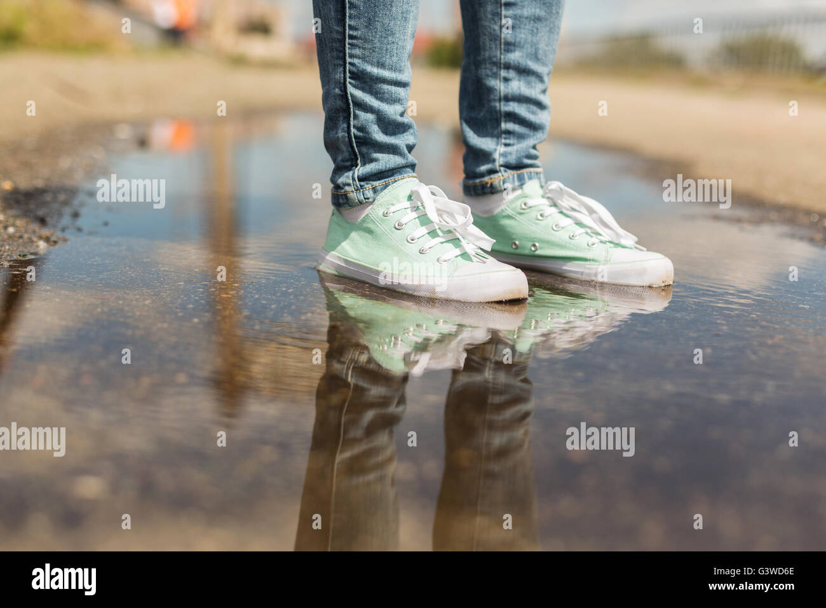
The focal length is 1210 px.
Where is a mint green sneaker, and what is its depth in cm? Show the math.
Position in the image: (419, 247)
Endpoints: (330, 224), (526, 278)
Span in pixels = sqrt((526 - 330)^2 + (278 - 224)^2) = 203 px
Real span ≈ 22.5 cm
Depth = focal length * real span / span in pixels = 1210 * 22.5 / 203 = 134.1 cm
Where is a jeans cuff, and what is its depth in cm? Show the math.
Position in the image: (363, 193)
Endpoints: (333, 203), (415, 175)
Span in pixels = sqrt((415 - 333)^2 + (203 - 175)^2) = 87 px
Real span ≈ 9.8 cm
Depth = focal length * real span / span in pixels = 1210 * 9.8 / 87 = 136.3 cm
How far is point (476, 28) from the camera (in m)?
1.438
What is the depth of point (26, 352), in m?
1.068
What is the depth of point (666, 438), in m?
0.977
